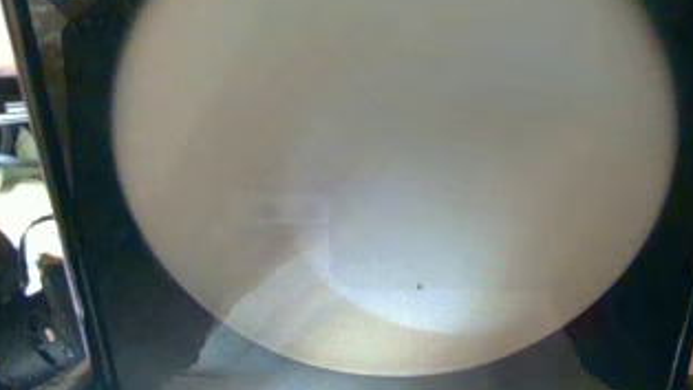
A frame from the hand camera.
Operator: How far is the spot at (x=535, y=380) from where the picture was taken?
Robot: The camera is separated from the spot at (x=535, y=380) by 8.8 cm.
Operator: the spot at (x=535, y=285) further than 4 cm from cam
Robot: yes
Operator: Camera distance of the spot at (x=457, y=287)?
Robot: The distance from the camera to the spot at (x=457, y=287) is 8.2 cm.
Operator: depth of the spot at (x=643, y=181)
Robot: In this image, the depth of the spot at (x=643, y=181) is roughly 7.5 cm.
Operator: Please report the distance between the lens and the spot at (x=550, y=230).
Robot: Along the camera's viewing axis, the spot at (x=550, y=230) is 7.8 cm out.
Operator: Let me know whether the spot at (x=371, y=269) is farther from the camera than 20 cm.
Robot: no
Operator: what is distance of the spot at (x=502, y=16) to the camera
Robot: The estimated depth of the spot at (x=502, y=16) from the camera is 6.8 cm.
